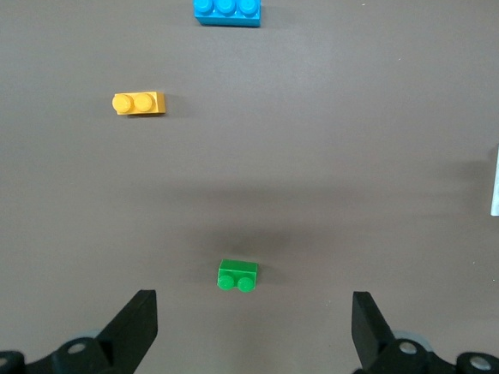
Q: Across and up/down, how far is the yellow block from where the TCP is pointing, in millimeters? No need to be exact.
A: left: 188, then up: 139
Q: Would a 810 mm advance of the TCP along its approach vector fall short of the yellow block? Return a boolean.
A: False
